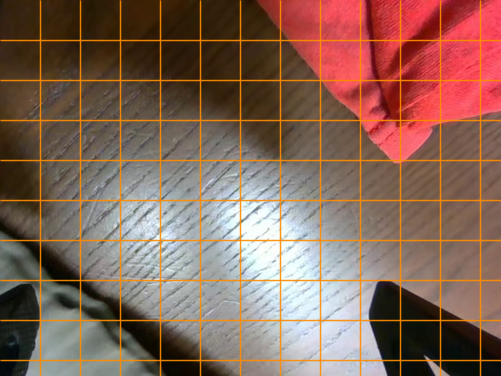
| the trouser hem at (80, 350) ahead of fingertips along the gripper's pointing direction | 3.0cm |
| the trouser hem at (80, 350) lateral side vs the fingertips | left |
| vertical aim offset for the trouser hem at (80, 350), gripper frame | 5.3cm down |
